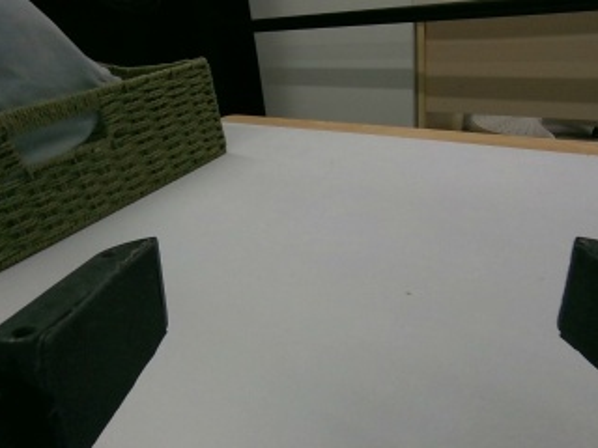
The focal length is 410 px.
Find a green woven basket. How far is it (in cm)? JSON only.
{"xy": [10, 206], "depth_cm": 34.1}
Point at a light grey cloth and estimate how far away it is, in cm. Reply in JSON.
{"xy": [17, 66], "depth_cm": 34.5}
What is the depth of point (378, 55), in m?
1.577
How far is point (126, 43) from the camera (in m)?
1.336
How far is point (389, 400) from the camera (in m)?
0.197
